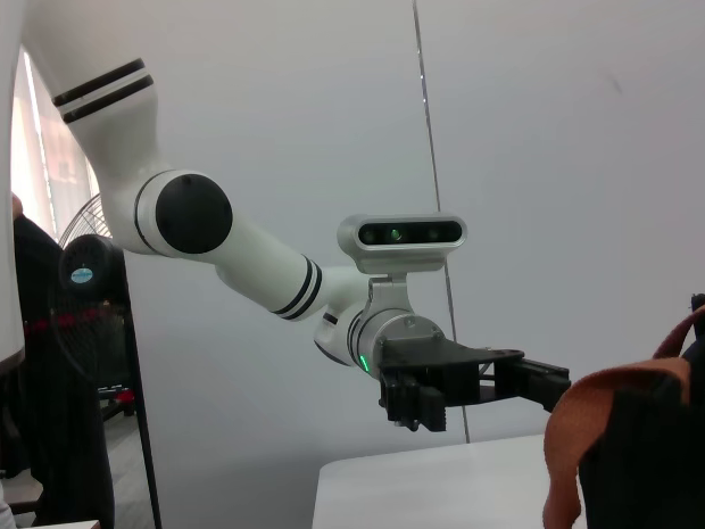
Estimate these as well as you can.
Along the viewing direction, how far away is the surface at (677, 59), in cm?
84.6 centimeters
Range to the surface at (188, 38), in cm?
85.3 centimeters
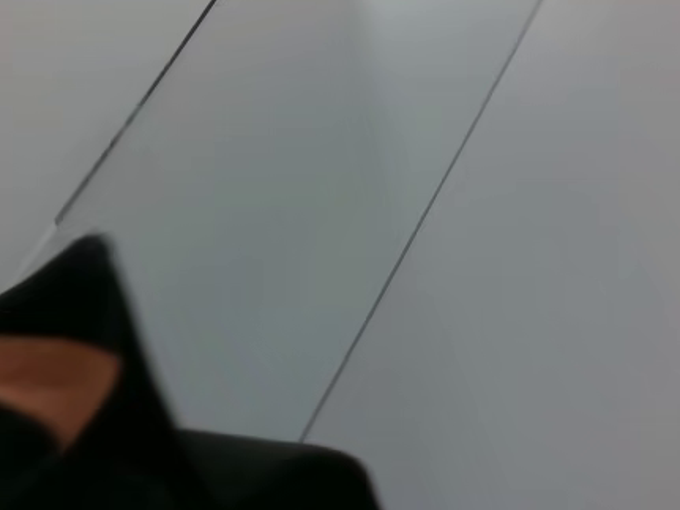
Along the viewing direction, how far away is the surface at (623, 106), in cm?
82.7 centimeters
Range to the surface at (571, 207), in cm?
80.3 centimeters
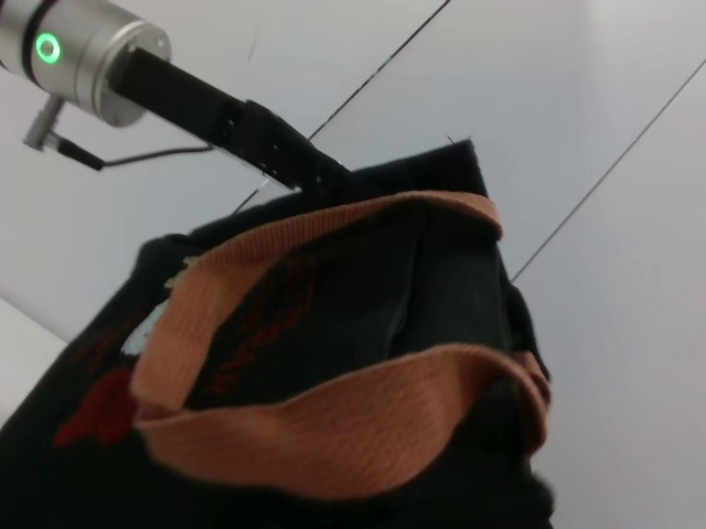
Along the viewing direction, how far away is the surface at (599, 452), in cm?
68.5 centimeters
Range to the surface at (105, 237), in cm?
82.1 centimeters
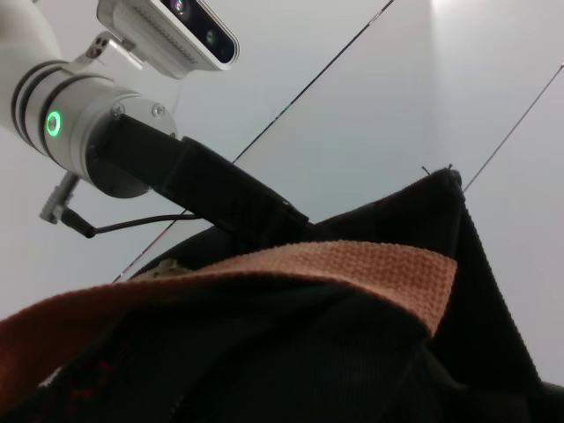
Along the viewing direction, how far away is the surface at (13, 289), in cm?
77.4 centimeters
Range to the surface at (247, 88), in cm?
90.7 centimeters
